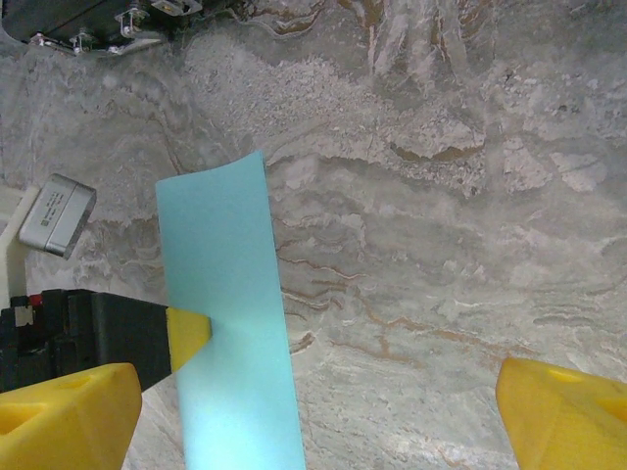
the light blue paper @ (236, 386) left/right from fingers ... 0.050 meters to the left.
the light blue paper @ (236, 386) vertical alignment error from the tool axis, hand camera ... 0.118 meters down.
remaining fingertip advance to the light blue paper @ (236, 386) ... 0.109 meters.
